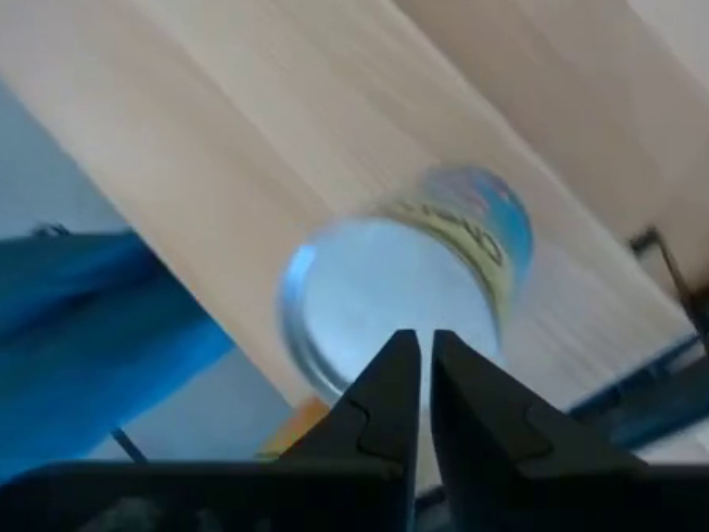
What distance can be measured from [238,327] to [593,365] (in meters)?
0.196

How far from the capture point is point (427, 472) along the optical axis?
12.32 inches

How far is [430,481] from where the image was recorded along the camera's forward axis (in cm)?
31.5

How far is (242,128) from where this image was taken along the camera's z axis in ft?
0.870

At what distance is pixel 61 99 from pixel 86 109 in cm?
2.0

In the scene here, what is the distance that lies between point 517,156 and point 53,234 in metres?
0.911

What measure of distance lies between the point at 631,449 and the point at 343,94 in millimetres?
316

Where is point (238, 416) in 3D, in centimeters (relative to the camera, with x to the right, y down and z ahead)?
(-37.9, 49.2, 171.3)

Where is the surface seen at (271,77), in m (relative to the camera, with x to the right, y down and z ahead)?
(-0.040, -0.091, 0.249)

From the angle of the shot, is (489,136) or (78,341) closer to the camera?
(489,136)

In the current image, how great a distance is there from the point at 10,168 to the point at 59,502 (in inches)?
79.21

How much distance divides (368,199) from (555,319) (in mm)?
103

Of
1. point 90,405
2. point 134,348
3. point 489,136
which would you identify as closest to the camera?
point 489,136

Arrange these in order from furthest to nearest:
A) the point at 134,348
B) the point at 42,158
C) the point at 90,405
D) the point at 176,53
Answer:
the point at 42,158 > the point at 134,348 > the point at 90,405 > the point at 176,53

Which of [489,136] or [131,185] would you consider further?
[131,185]

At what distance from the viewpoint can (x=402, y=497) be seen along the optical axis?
0.034 metres

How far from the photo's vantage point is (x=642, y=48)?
0.304 m

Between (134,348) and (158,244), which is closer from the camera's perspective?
(158,244)

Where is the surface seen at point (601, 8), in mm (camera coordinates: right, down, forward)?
(152, -158, 306)

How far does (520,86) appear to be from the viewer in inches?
13.38

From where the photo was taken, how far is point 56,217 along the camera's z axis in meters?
1.684

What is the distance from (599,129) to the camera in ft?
1.077

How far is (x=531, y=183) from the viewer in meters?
0.216
